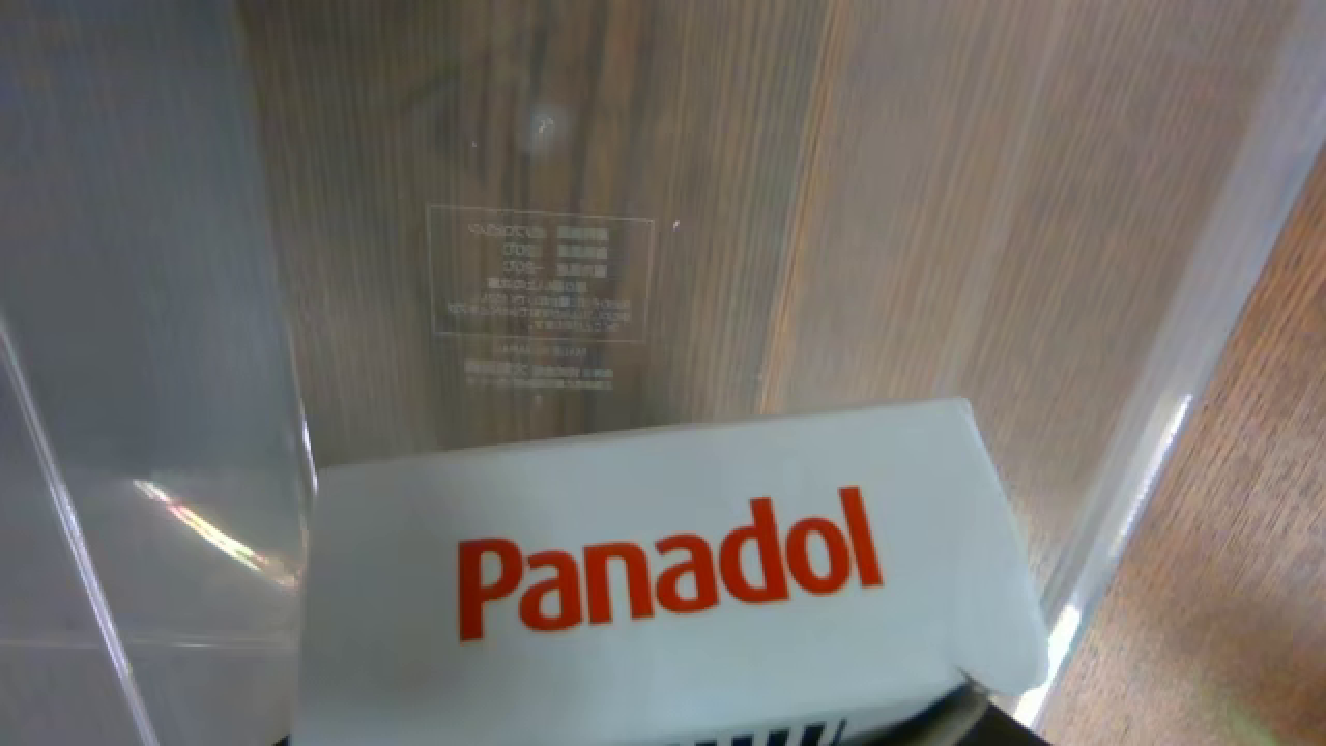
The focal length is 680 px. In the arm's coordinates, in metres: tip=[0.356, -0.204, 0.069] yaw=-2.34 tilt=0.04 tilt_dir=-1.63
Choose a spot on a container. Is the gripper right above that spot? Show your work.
Container: at (918, 197)
Spot straight below the gripper: (652, 377)
Gap right in the picture: about 0.060 m
Gap up in the picture: about 0.044 m
Picture right, in the arm's axes = (cos(yaw), sin(yaw)) = (cos(-2.34), sin(-2.34)) = (-0.696, -0.718)
Picture up, in the arm's axes = (-sin(yaw), cos(yaw)) = (0.718, -0.696)
Move = gap right * picture right + gap up * picture up = 0.060 * (-0.696, -0.718) + 0.044 * (0.718, -0.696) = (-0.010, -0.074) m
Goal = tip + move = (0.356, -0.204) + (-0.010, -0.074) = (0.346, -0.278) m
Length of the move = sqrt((-0.010)^2 + (-0.074)^2) = 0.075 m
Lined up (within 0.02 m)? 0.075 >= 0.02, so no
